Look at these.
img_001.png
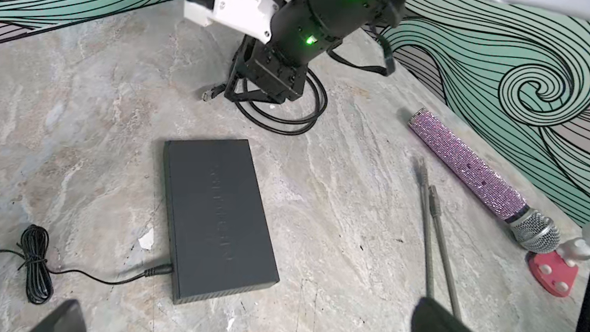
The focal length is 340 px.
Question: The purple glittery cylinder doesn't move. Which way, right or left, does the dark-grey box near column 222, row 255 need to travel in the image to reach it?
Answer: right

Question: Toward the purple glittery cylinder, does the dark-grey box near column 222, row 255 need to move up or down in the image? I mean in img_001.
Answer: up

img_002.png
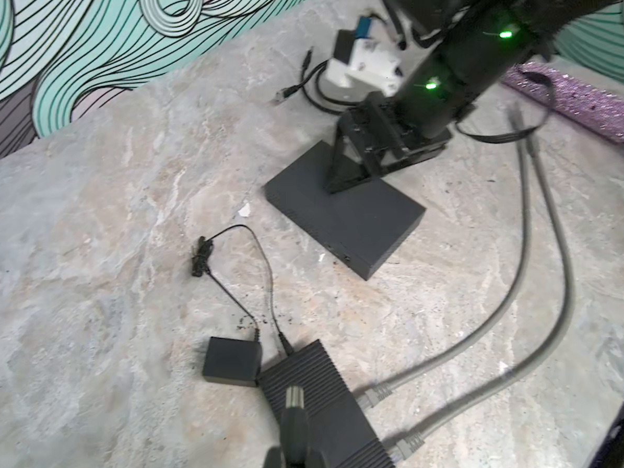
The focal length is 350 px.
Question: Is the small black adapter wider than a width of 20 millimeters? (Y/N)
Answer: Y

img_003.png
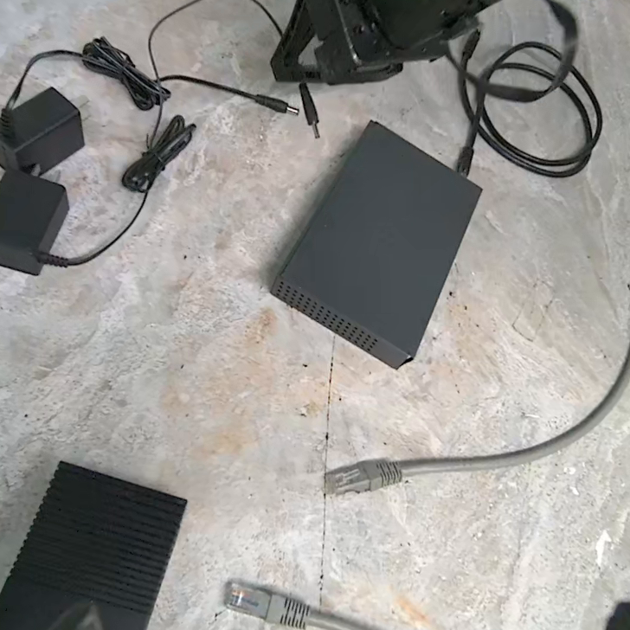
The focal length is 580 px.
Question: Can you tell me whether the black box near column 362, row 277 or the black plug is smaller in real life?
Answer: black plug

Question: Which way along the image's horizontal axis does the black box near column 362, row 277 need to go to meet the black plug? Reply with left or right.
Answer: left

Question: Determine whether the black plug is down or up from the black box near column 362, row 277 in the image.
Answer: up

